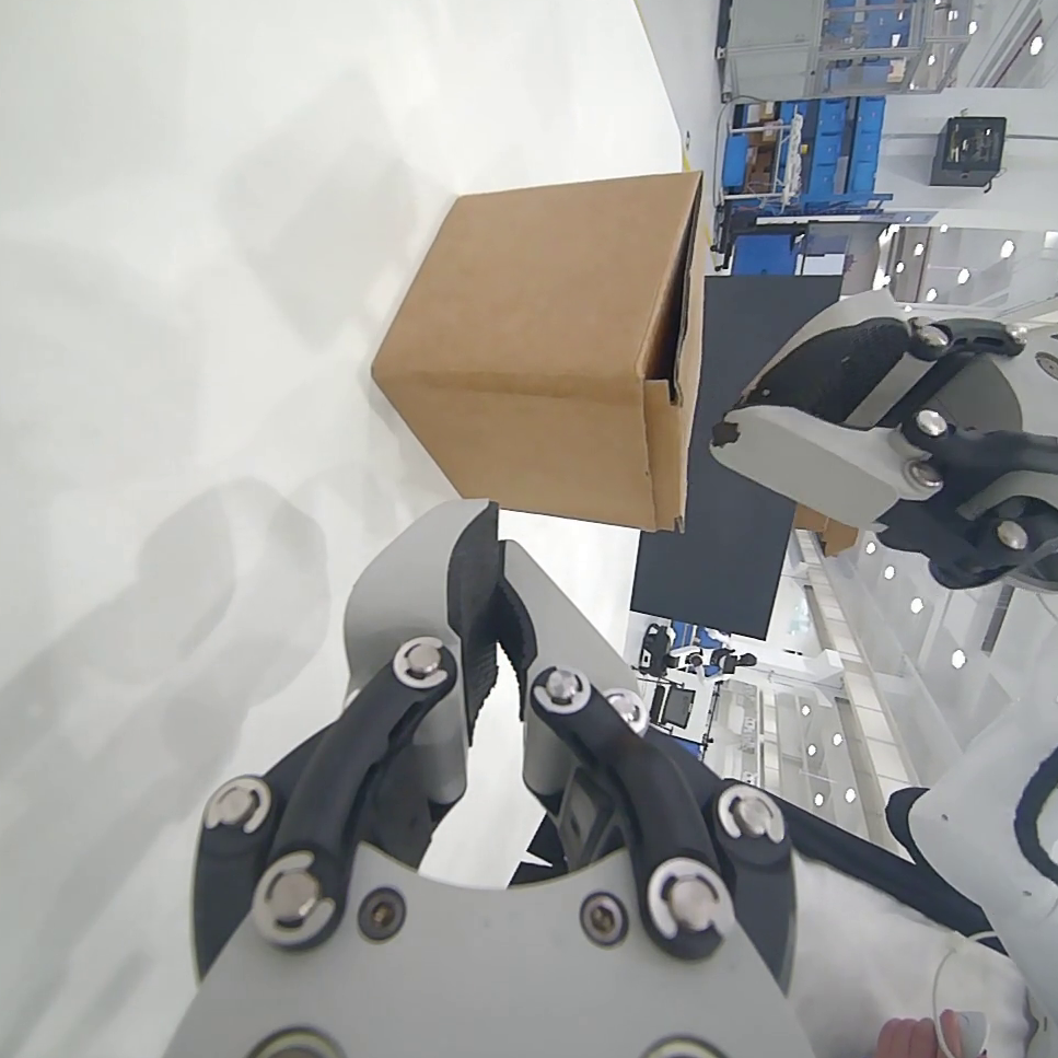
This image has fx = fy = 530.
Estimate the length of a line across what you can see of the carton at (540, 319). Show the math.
Real size ~ 10.9 cm
Edges: (521, 510), (555, 185)
Size in pixels = sqrt((555 - 521)**2 + (510 - 185)**2) = 327 px
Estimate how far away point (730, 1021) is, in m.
0.050
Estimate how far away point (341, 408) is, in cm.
15.2
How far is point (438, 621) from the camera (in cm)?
9.1
